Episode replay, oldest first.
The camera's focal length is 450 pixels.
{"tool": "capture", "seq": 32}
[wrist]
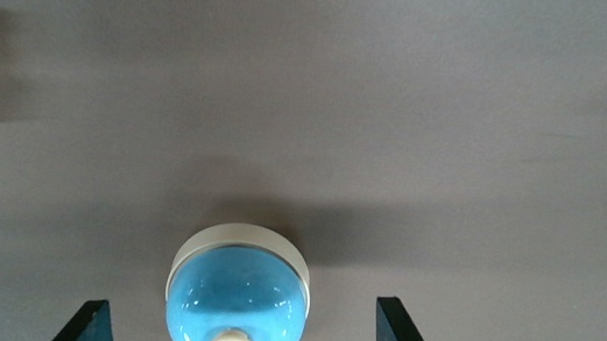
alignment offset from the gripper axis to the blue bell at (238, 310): left 0.2 cm, down 0.4 cm
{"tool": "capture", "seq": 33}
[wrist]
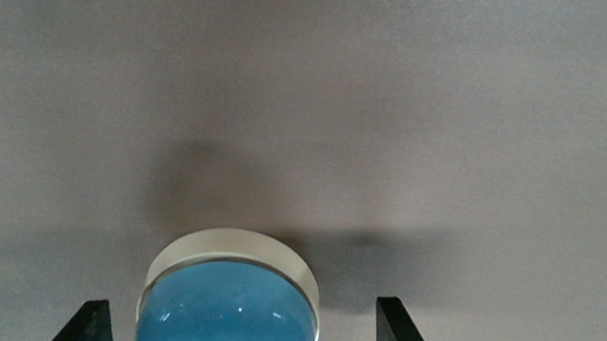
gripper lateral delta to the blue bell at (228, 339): left 0.2 cm
